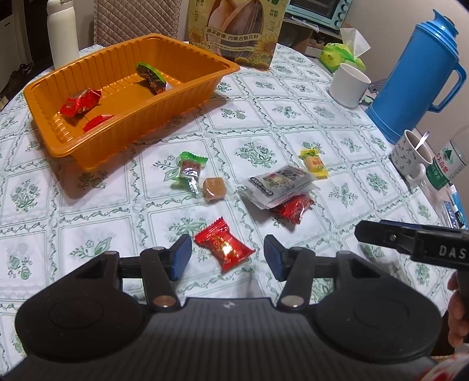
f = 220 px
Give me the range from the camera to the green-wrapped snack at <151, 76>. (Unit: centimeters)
30.4 cm or so.
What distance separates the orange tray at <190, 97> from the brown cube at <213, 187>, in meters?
Close to 0.140 m.
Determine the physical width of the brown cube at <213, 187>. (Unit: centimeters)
Something like 2.5 cm.
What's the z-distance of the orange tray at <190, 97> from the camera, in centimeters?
Maybe 27.8 cm.
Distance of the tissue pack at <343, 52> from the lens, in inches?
20.3 in or so.
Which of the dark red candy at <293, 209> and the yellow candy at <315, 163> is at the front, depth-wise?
The dark red candy is in front.
